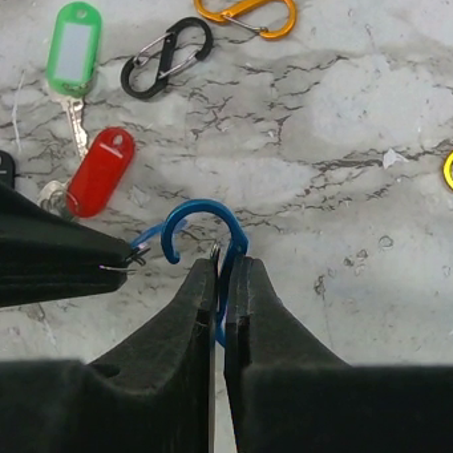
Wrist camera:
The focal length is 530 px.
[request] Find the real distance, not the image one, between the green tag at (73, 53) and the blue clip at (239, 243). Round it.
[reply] approximately 17 cm
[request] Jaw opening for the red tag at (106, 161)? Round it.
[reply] approximately 2 cm
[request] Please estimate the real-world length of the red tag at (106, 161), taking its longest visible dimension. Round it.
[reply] approximately 5 cm
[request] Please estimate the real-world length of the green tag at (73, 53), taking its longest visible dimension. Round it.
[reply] approximately 5 cm
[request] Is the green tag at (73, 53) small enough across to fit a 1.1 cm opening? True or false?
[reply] false
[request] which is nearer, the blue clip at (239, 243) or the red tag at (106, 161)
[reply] the blue clip
